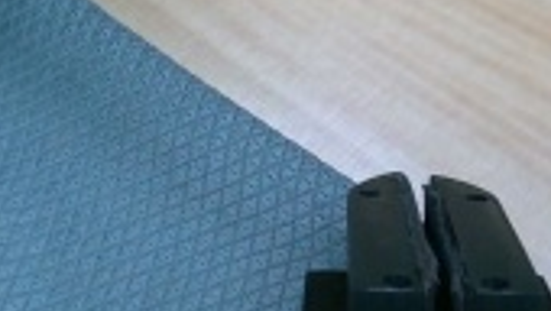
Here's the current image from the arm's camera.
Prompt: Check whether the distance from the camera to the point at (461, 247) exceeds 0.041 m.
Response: yes

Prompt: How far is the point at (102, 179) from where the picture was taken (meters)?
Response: 0.112 m

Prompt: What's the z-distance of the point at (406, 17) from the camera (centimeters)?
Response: 14.2 cm

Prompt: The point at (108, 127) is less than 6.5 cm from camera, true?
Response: no

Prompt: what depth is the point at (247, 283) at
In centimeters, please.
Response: 9.9 cm

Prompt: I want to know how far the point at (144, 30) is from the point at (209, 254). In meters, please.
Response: 0.059 m

